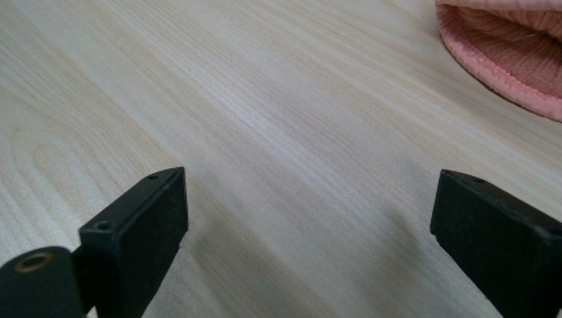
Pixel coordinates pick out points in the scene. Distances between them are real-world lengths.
<question>how far is it point x=313, y=294 to point x=64, y=107
Tell me briefly.</question>
<answer>Best guess: 13.2 centimeters.</answer>
<question>how far is it point x=145, y=98 to point x=48, y=130
Tell me briefly.</question>
<answer>Best guess: 4.2 centimeters.</answer>
<question>how far is it point x=134, y=25 to point x=121, y=210
Tell me briefly.</question>
<answer>Best guess: 12.4 centimeters.</answer>
<question>For this image, is the camera closer to point x=134, y=25 or not, when compared with point x=196, y=217? Write 1 for yes and 0 for no.</question>
<answer>0</answer>
<question>Is point x=121, y=210 further away from the camera than point x=48, y=130? Write 1 for yes and 0 for no.</question>
<answer>0</answer>
<question>Let me know how far beyond point x=313, y=294 point x=145, y=98 sits along the viewing direction. Tell me briefly.</question>
<answer>3.1 centimeters, approximately.</answer>
<question>Quick one: depth of point x=64, y=107? Tell me briefly.</question>
<answer>Close to 12.8 centimeters.</answer>
